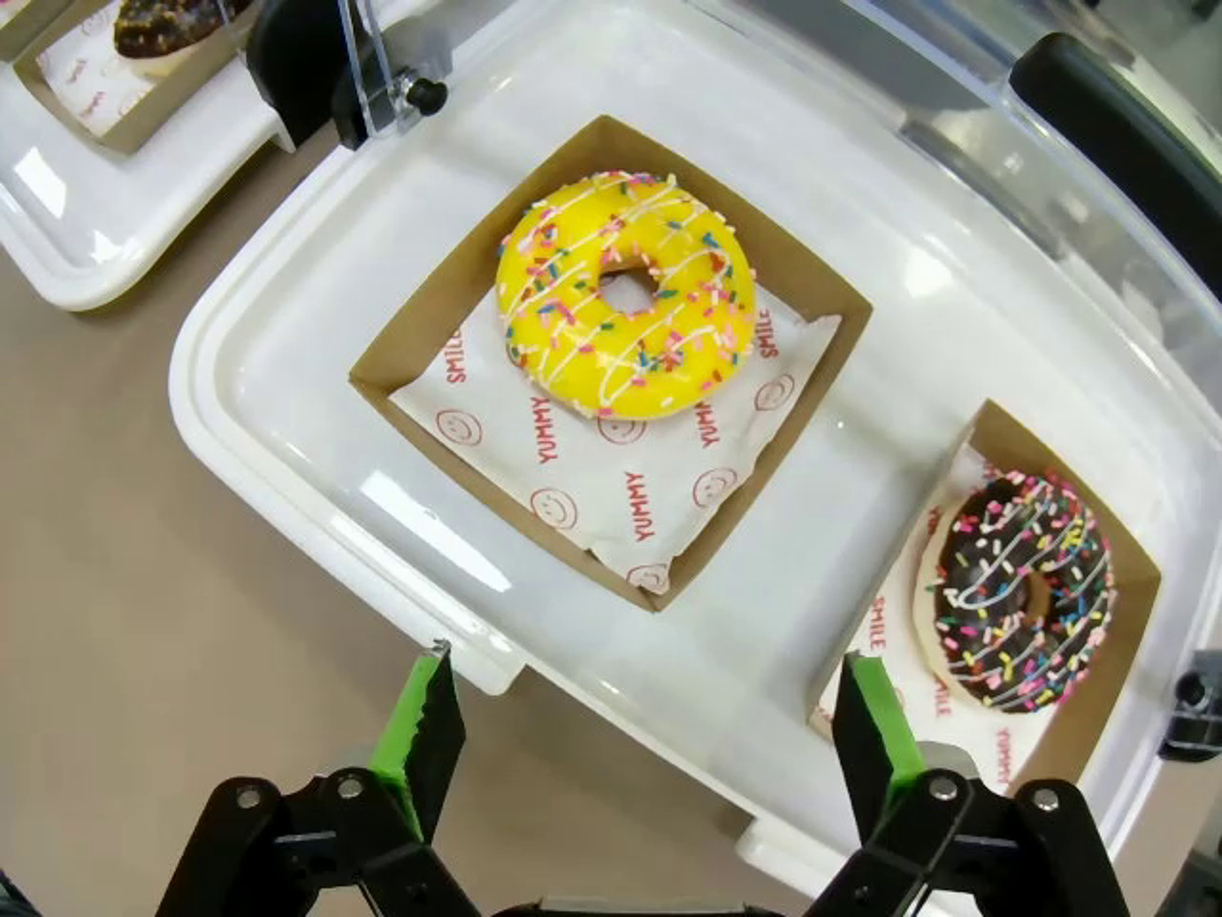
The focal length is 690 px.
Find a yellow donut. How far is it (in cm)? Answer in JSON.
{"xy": [646, 363], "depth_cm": 22.5}
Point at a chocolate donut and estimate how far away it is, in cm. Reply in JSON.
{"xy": [1016, 583], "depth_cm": 22.2}
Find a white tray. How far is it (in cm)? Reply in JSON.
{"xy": [707, 679], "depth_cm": 24.0}
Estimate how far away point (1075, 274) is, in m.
0.279
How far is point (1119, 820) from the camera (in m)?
0.235
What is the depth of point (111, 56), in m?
0.259
